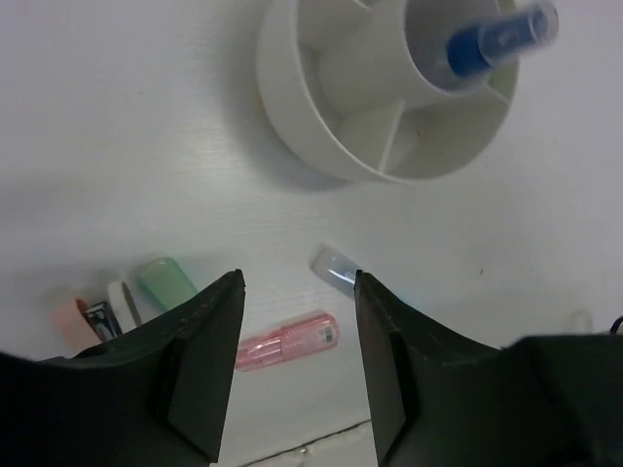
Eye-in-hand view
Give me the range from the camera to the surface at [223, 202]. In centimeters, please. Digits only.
26.4

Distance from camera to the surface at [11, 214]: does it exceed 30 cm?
nope

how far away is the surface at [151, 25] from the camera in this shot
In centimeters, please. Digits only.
23.2

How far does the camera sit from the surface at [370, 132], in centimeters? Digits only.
22.5

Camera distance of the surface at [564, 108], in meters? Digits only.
0.386

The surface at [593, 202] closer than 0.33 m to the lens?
nope

